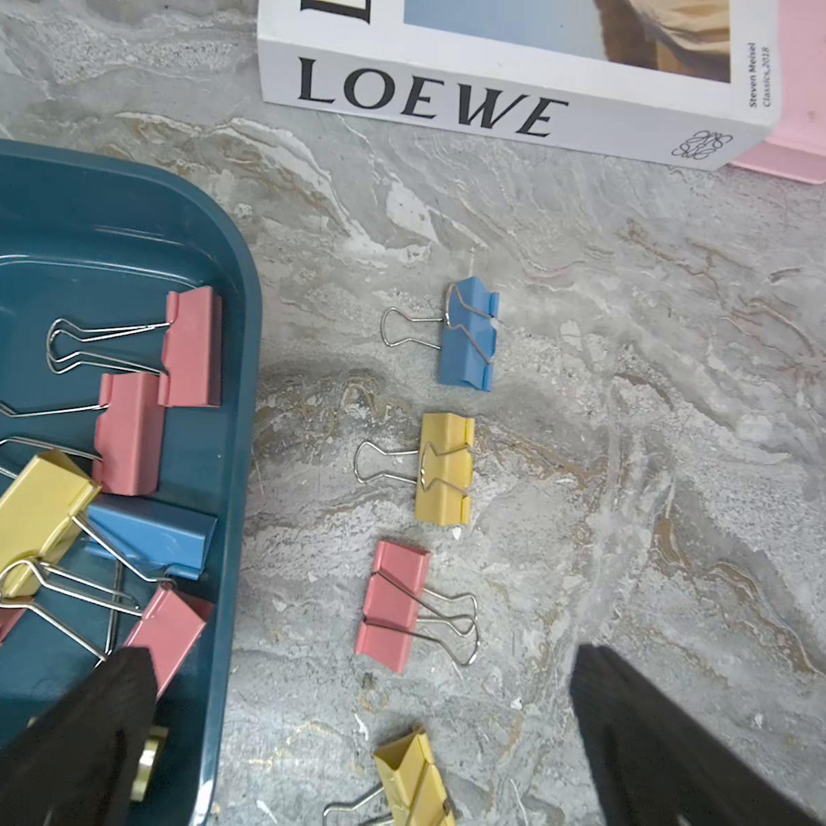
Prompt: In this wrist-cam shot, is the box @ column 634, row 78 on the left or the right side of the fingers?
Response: right

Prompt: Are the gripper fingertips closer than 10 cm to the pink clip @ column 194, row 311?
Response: no

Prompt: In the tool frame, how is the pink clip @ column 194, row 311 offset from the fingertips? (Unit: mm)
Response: left 81 mm; up 30 mm; forward 144 mm

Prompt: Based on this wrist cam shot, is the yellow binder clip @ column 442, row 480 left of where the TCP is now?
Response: no

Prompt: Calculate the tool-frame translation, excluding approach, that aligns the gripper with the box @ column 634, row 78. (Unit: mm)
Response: right 134 mm; up 123 mm

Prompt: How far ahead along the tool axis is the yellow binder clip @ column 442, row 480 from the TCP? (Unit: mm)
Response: 122 mm

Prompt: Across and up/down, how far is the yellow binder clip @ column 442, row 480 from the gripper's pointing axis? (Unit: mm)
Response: right 34 mm; down 40 mm

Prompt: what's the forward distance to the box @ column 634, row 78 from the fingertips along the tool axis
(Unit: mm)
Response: 218 mm

